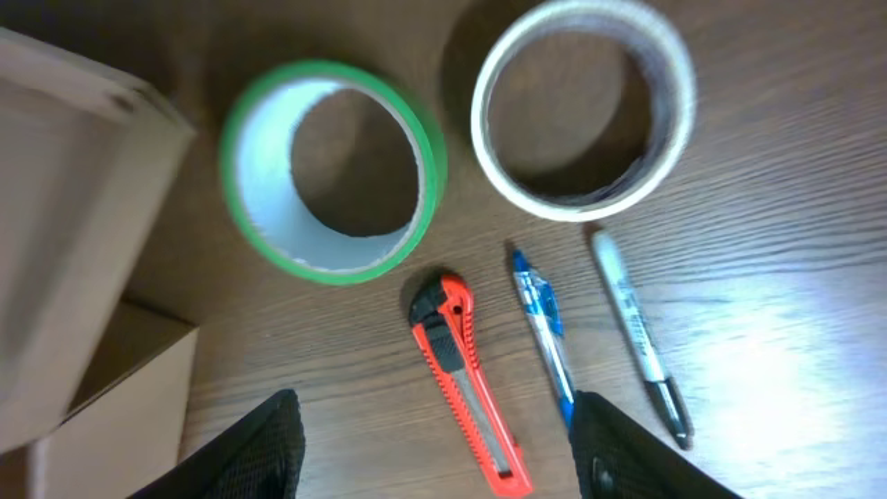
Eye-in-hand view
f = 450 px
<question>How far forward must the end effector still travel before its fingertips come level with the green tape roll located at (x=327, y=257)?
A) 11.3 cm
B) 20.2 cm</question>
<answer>A) 11.3 cm</answer>
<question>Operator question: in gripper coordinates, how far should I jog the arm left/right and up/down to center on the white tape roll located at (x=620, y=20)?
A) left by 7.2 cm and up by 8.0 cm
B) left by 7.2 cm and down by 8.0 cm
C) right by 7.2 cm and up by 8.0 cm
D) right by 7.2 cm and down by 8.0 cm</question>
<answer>C) right by 7.2 cm and up by 8.0 cm</answer>
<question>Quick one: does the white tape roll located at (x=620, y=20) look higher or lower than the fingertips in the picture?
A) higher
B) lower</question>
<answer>A) higher</answer>
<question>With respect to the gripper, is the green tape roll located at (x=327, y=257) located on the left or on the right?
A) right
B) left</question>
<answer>B) left</answer>
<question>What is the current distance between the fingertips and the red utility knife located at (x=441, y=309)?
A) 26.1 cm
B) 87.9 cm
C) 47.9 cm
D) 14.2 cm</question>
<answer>D) 14.2 cm</answer>
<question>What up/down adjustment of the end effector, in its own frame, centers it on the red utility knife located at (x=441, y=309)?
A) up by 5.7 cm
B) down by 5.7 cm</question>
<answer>B) down by 5.7 cm</answer>
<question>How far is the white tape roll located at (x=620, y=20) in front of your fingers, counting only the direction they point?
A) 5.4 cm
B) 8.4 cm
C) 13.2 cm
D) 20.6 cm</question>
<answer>C) 13.2 cm</answer>
